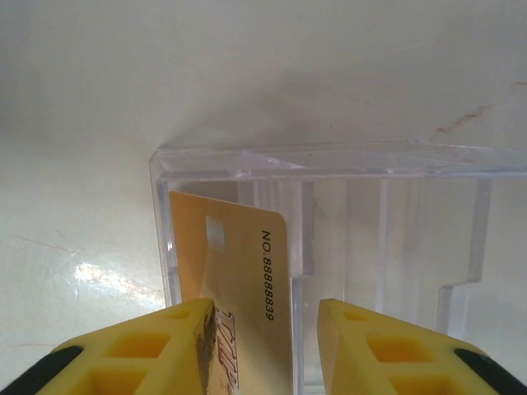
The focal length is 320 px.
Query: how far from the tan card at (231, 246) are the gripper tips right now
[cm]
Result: 2.3
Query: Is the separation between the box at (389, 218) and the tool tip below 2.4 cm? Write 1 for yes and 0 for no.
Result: 0
